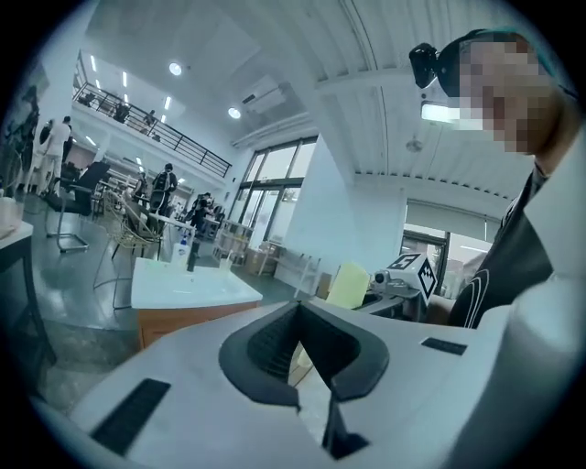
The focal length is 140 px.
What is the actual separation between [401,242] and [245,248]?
313.7cm

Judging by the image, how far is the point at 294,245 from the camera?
3.212 metres

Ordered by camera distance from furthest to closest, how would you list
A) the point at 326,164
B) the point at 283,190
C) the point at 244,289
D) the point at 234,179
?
the point at 234,179
the point at 283,190
the point at 326,164
the point at 244,289

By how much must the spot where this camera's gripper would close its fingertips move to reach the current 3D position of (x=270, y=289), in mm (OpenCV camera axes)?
(-447, 901, 2167)

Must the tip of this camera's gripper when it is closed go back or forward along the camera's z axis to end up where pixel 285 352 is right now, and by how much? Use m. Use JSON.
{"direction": "back", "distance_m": 0.027}

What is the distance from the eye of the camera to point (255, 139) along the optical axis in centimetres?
519.9

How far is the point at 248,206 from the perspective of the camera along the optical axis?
4.916m

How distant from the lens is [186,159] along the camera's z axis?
14.061 ft

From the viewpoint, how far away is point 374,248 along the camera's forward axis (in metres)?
2.290

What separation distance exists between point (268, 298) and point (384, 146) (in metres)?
2.894

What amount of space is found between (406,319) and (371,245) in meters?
2.495

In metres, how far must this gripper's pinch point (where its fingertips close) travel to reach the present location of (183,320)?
0.603

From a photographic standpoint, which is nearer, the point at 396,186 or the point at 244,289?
the point at 244,289

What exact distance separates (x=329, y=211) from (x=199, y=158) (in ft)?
18.807

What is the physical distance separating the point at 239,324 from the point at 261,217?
4510mm

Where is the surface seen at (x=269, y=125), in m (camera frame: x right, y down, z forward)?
(-0.969, -3.994, 4.292)

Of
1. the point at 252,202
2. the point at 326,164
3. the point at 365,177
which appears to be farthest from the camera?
the point at 252,202

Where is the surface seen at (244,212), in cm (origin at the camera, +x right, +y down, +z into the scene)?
(-189.7, -81.8, 493.3)

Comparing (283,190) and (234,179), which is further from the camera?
(234,179)

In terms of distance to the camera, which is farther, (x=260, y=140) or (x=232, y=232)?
(x=260, y=140)

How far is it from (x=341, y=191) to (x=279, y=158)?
311.5cm

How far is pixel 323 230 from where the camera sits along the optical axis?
2908 millimetres

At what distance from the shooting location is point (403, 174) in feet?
6.850

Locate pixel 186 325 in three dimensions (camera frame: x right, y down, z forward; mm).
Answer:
(-441, 369, 407)

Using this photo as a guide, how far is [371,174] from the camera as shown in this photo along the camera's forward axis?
255.9cm

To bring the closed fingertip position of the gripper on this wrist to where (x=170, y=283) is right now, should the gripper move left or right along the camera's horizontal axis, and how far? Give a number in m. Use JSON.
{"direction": "left", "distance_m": 0.559}

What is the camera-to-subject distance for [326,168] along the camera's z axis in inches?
127.92
